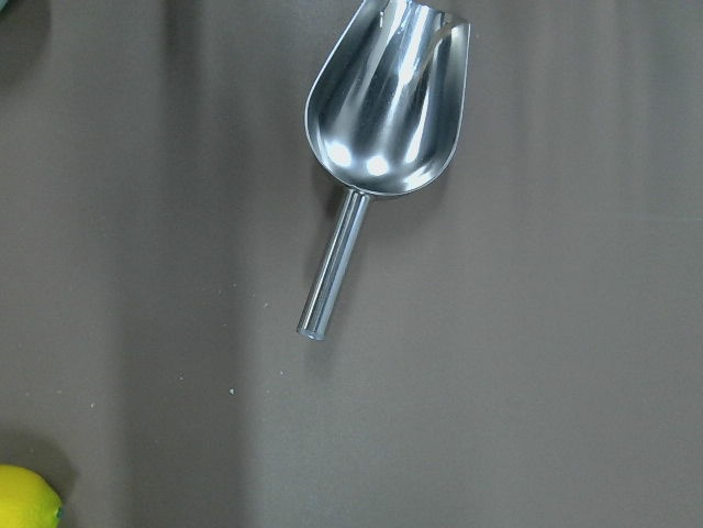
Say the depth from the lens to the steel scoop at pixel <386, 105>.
13.0 in
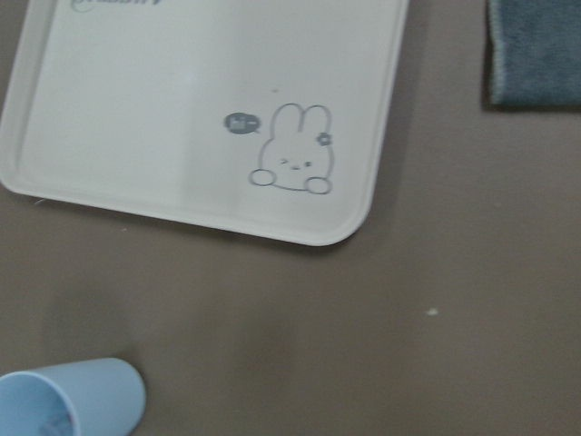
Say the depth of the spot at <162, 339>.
12.2 in
